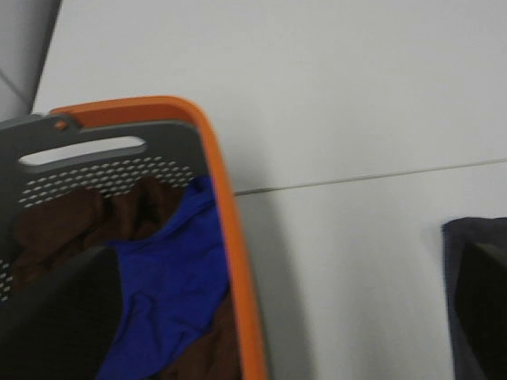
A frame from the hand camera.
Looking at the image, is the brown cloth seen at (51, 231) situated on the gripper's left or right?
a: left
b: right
a
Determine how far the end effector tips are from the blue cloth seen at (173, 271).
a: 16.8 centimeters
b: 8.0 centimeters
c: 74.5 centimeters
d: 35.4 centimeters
d
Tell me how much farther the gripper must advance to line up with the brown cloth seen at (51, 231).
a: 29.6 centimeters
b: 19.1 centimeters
a
